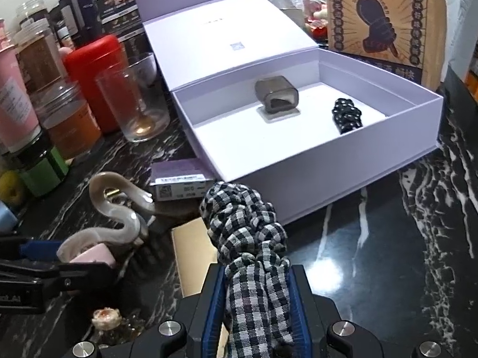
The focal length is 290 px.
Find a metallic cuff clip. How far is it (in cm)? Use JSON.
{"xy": [276, 93], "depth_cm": 33.0}
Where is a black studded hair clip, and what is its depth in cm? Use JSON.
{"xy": [346, 114], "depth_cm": 28.2}
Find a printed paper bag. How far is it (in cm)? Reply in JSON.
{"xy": [381, 11], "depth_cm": 29.0}
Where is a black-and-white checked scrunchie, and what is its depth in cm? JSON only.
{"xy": [248, 237], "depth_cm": 12.5}
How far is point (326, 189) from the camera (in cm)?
22.1
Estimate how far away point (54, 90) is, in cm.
32.5
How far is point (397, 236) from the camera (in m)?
0.195
